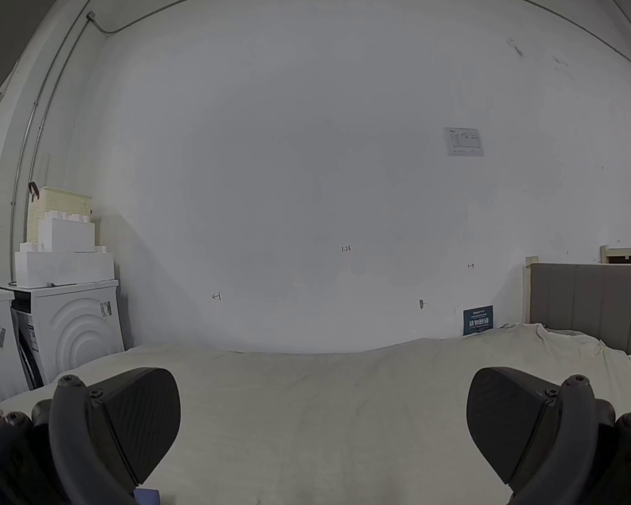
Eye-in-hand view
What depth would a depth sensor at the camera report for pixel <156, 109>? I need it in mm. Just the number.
1277
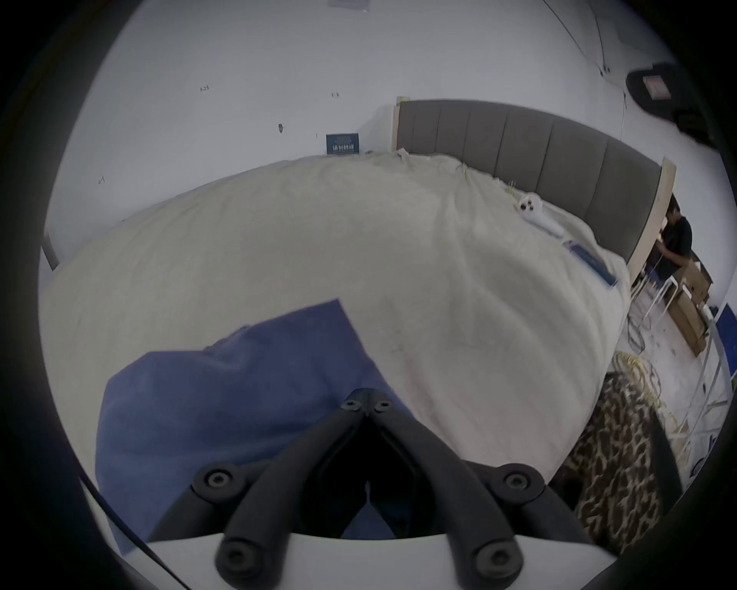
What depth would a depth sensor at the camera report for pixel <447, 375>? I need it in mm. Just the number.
154
